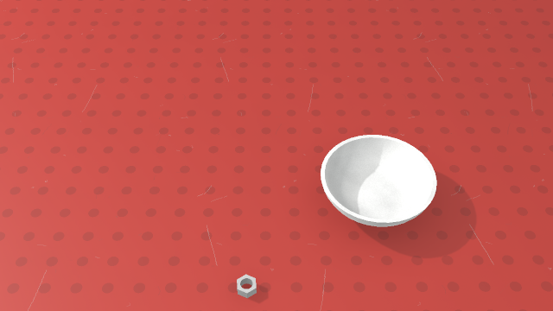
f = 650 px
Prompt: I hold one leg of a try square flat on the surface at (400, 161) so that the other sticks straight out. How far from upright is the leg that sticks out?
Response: about 50 degrees

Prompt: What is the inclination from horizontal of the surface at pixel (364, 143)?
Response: about 69 degrees

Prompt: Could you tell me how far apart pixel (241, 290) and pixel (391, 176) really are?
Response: about 15.3 centimetres

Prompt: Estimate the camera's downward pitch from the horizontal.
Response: about 48 degrees

